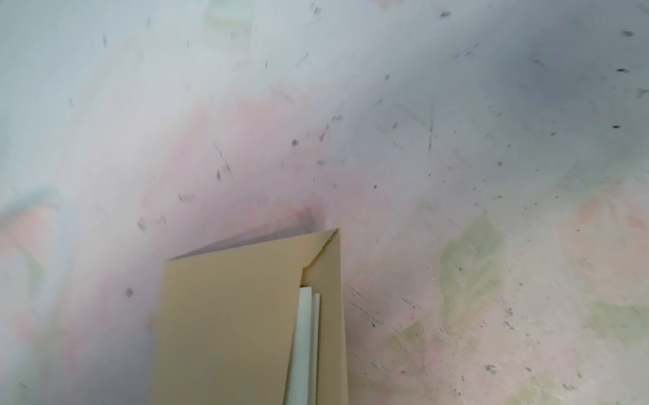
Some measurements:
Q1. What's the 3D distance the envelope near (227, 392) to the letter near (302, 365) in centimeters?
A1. 4.1 centimetres

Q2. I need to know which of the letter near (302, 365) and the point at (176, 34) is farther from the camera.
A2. the point at (176, 34)

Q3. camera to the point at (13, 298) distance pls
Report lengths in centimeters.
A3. 22.1 centimetres

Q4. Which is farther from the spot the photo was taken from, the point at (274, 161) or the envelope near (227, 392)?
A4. the point at (274, 161)

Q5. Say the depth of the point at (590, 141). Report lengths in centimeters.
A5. 16.9 centimetres

